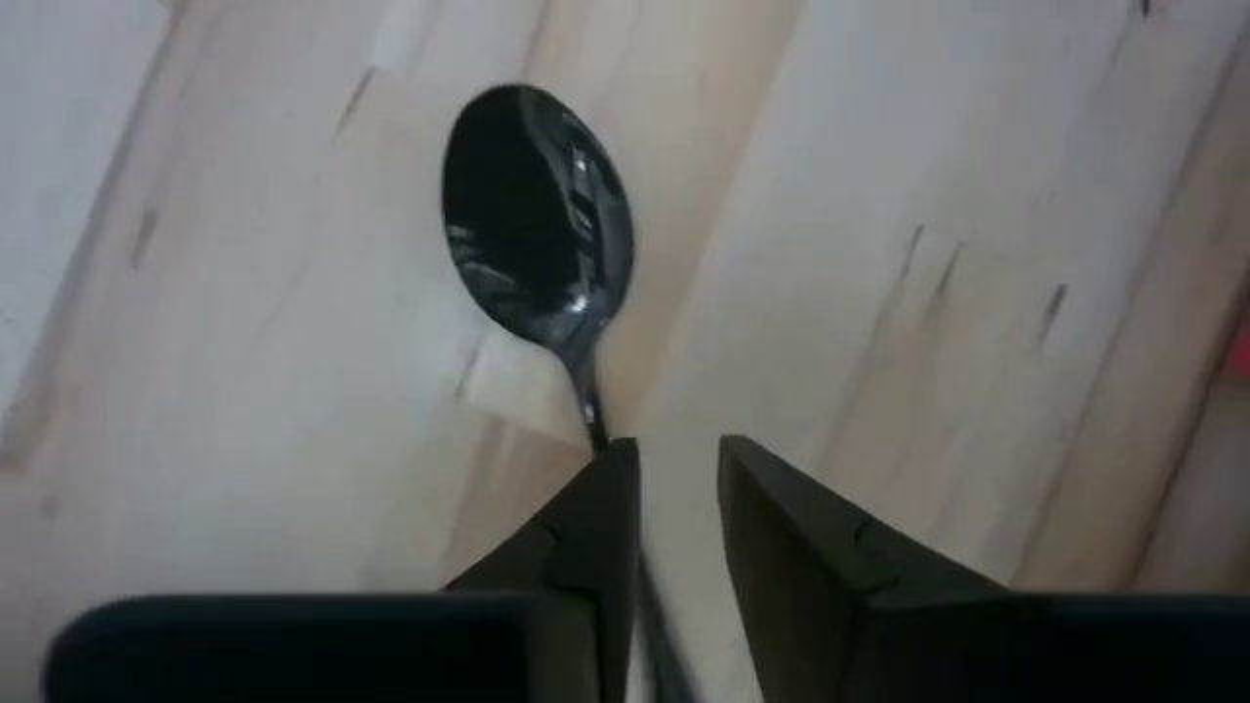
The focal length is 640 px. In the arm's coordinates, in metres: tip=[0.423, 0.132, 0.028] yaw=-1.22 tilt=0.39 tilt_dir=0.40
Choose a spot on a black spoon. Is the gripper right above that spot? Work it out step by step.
Black spoon: pixel (538, 206)
Spot straight below the gripper: (676, 447)
Error right in the image ≈ -0.027 m
Error up in the image ≈ 0.048 m
Image right, in the arm's axes = (cos(yaw), sin(yaw)) = (cos(-1.22), sin(-1.22)) = (0.344, -0.939)
Image up, in the arm's axes = (-sin(yaw), cos(yaw)) = (0.939, 0.344)
Move = error right * image right + error up * image up = -0.027 * (0.344, -0.939) + 0.048 * (0.939, 0.344) = (0.036, 0.042) m
Target = tip + move = (0.423, 0.132) + (0.036, 0.042) = (0.459, 0.174) m
Length of the move = sqrt(0.036^2 + 0.042^2) = 0.055 m
Lined up (within 0.02 m)? 0.055 >= 0.02, so no
